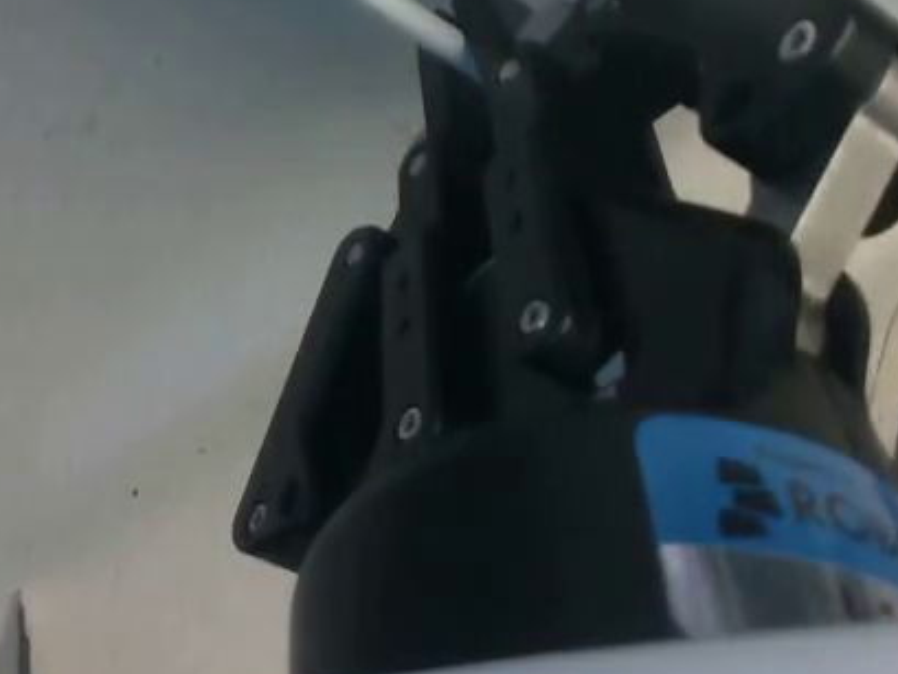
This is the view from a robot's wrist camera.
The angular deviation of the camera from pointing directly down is 27 degrees.
